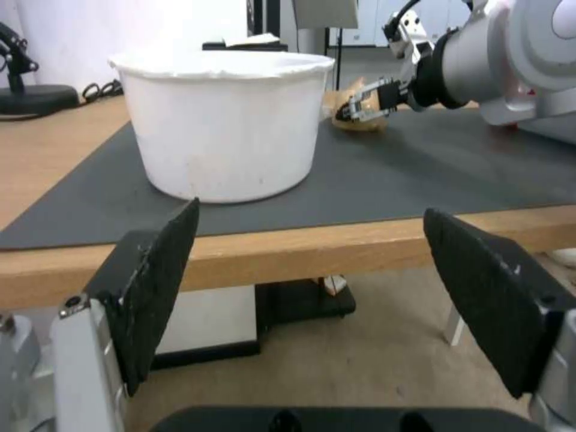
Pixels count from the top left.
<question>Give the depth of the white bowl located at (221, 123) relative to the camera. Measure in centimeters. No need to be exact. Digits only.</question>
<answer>25</answer>
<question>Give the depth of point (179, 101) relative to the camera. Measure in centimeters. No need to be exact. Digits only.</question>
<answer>24</answer>
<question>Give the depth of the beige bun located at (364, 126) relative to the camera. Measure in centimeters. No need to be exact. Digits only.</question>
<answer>49</answer>
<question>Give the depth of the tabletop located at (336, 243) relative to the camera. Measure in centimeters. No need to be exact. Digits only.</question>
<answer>26</answer>
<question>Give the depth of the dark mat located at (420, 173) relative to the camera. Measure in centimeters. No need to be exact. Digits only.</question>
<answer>36</answer>
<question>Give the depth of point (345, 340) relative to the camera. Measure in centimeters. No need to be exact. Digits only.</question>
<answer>122</answer>
